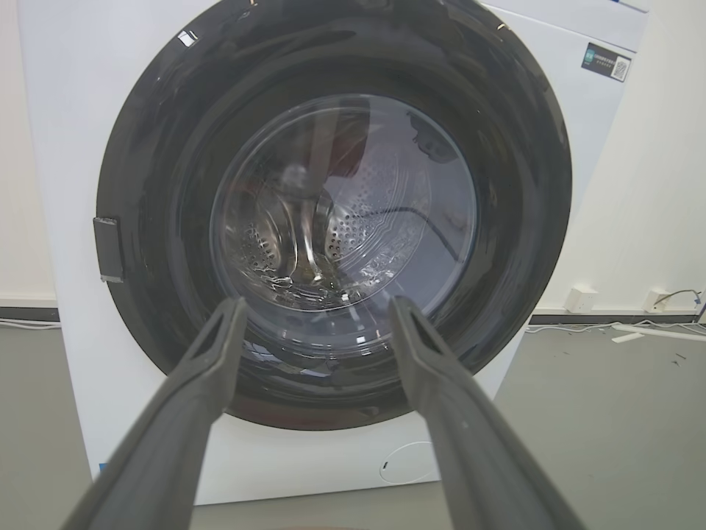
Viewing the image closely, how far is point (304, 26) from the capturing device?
26.8 cm

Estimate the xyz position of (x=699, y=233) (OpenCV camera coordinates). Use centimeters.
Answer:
(111.0, -10.1, 119.6)

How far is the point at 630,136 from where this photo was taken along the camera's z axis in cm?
96.1

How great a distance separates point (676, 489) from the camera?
687 mm

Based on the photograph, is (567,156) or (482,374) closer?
(567,156)

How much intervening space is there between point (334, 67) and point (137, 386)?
1.294ft

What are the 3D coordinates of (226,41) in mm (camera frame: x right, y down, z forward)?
(-97, -172, 259)

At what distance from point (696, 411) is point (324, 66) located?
117.7cm

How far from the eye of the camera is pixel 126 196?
0.28 m

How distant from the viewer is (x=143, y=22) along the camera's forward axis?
0.26 metres

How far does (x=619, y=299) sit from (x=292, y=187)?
126.6 centimetres

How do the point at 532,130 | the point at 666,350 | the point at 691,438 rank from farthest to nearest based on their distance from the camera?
the point at 666,350 → the point at 691,438 → the point at 532,130

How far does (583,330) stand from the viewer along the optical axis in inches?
46.08

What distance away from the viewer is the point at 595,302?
1.19m

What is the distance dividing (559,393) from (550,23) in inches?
32.18

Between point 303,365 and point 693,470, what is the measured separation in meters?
0.85

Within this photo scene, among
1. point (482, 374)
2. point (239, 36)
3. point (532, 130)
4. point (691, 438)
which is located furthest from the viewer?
point (691, 438)

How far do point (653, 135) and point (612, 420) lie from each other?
739mm

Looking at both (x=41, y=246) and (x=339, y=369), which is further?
(x=41, y=246)

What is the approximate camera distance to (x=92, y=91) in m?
0.27

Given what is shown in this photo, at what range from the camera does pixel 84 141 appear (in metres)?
0.28

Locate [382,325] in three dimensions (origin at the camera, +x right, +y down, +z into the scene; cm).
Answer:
(3.4, 7.6, 45.3)

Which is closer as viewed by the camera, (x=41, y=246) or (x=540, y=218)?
(x=540, y=218)
